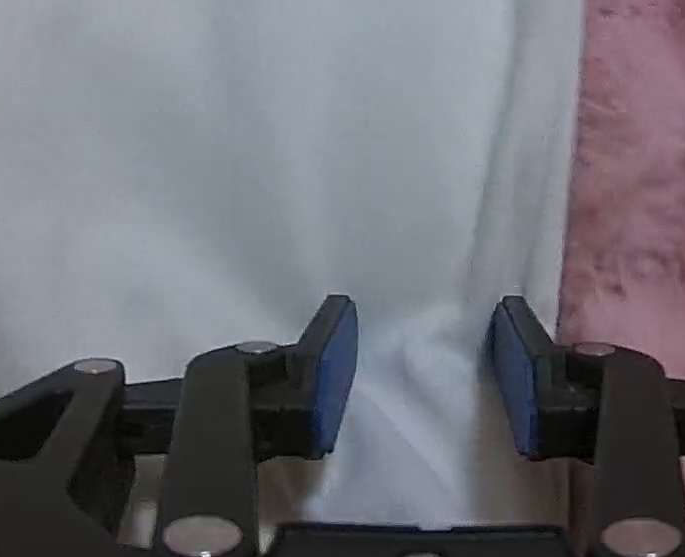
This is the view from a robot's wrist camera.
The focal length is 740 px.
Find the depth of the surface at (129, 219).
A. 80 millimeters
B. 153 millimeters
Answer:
B
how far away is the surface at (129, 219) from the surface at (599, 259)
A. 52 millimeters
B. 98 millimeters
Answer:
B
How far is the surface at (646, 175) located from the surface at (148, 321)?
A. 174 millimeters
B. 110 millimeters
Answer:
B
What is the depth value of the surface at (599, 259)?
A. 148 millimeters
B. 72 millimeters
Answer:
A
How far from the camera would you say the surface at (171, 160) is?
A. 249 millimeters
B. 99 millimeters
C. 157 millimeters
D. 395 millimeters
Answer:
C
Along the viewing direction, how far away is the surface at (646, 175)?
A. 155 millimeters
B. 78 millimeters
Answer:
A
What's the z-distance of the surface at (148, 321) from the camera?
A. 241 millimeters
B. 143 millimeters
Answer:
B
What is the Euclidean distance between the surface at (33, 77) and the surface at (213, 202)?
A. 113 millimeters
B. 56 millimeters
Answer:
B
